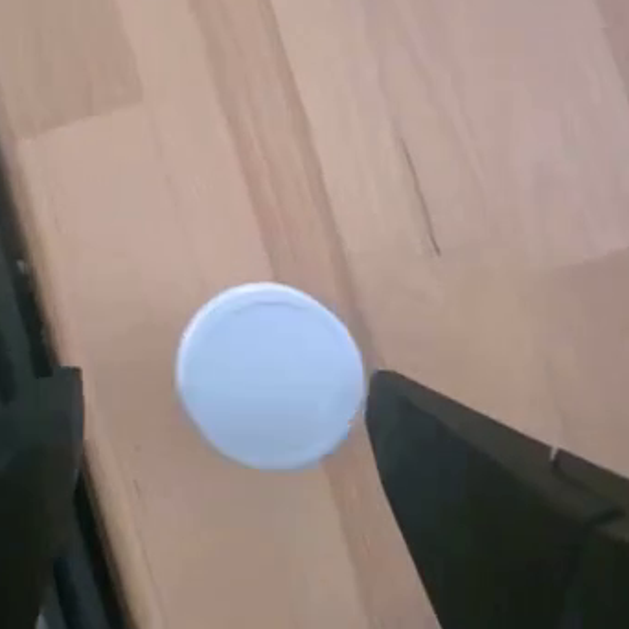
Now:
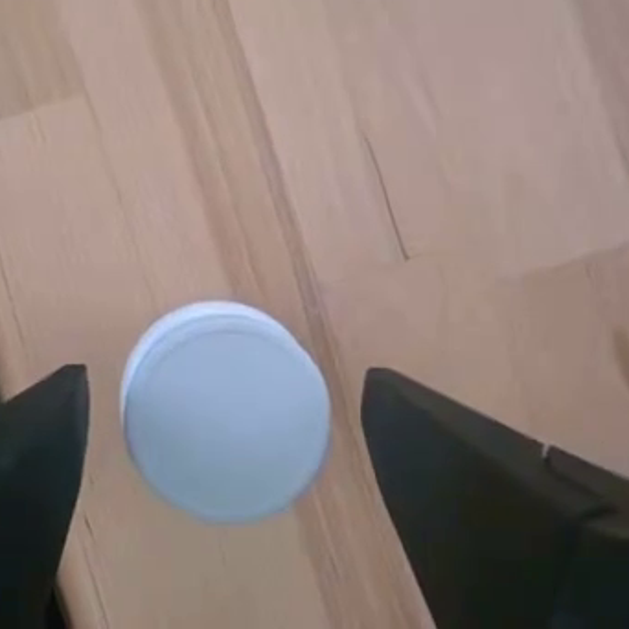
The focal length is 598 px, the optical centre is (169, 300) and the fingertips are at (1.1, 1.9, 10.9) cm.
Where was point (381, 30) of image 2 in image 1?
[417, 36]
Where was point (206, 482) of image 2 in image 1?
[253, 434]
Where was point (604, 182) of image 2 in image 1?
out of view
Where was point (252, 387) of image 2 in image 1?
[294, 353]
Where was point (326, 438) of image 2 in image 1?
[359, 403]
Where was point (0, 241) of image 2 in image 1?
[66, 233]
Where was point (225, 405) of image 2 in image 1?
[270, 368]
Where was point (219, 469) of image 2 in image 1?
[264, 424]
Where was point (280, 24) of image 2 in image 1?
[322, 33]
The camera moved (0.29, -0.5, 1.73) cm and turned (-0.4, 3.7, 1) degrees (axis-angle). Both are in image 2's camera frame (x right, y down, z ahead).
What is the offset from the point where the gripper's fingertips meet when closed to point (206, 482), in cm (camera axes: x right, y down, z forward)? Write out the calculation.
Same point in image 1: (253, 434)
Lens distortion: small
With the camera's turn undone = (253, 434) rotated by (0.4, -3.7, -1) degrees = (216, 428)
Disparity in y = 428 - 482 = -54 px
Pixels from centre = 428 - 300 = 128 px
Depth = (focal length * move down - pixels from centre * move ahead) / disparity = (598 * (-0.5) - 128 * 1.73) / (-54) = (-299 - 221.44) / (-54) = -520.44 / (-54) = 9.6 cm
Right of the camera = (x - centre x) * depth / focal length = (206 - 169) * 9.6 / 598 = 0.6 cm
Down from the camera = (y - centre y) * depth / focal length = (482 - 300) * 9.6 / 598 = 2.9 cm
Offset = (right, down, depth) - fingertips = (0.6, 2.9, 9.6) - (1.1, 1.9, 10.9) = (-0.5, 1.0, -1.3) cm
Is that point where the fingertips would close? yes
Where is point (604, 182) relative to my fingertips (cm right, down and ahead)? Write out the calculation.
Same point in image 1: out of view, so can't triangulate
Estimated depth ≈ 16.6 cm
Right of the camera = (x - centre x) * depth / focal length = (604 - 169) * 16.6 / 598 = 12.1 cm
Down from the camera = (y - centre y) * depth / focal length = (182 - 300) * 16.6 / 598 = -3.3 cm
Offset = (right, down, depth) - fingertips = (12.1, -3.3, 16.6) - (1.1, 1.9, 10.9) = (11.0, -5.2, 5.7) cm
Is that point where the fingertips would close? no
